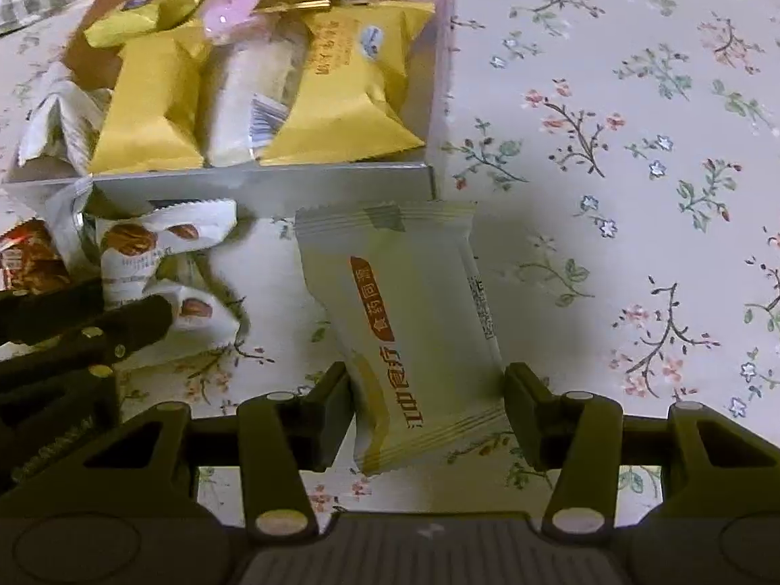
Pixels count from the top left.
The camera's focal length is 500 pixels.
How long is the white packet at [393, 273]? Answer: 72 mm, roughly.
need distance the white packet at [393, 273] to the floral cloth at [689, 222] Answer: 165 mm
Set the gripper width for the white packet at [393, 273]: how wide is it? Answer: My estimate is 44 mm.
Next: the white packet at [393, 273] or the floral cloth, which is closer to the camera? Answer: The white packet is the nearer one.
